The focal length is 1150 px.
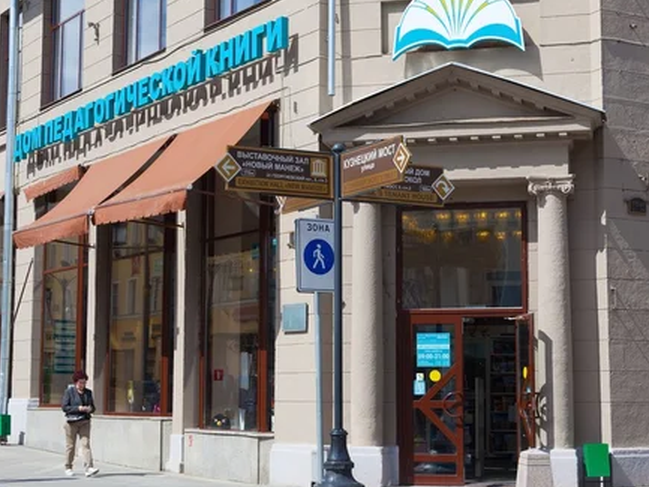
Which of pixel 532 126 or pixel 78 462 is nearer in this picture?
pixel 532 126

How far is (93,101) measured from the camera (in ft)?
70.9

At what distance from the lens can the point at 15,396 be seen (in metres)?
24.1

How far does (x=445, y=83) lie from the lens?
51.2 feet

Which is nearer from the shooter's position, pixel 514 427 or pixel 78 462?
pixel 514 427

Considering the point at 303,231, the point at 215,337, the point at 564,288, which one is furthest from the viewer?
the point at 215,337

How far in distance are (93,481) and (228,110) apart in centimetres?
600

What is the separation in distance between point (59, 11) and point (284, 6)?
866 cm

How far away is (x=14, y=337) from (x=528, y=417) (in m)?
13.0

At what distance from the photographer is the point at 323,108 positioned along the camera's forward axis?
16.2 meters

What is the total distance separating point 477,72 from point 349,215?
2610 millimetres

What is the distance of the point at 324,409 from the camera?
15642mm

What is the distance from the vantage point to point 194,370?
721 inches

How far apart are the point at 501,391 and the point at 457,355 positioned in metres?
1.84

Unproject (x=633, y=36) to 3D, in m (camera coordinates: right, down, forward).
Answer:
(4.27, -2.86, 15.91)

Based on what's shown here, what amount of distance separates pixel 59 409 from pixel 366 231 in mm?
9664

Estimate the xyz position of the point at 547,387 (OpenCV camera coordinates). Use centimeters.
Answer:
(294, 189, 1517)

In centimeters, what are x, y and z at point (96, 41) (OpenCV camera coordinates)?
(-433, -385, 2193)

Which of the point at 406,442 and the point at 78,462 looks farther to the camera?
the point at 78,462

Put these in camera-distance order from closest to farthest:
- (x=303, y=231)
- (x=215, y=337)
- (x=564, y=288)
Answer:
1. (x=303, y=231)
2. (x=564, y=288)
3. (x=215, y=337)

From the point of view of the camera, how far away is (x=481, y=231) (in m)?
15.8

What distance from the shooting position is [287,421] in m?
16.2

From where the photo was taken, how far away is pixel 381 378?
15.5 metres
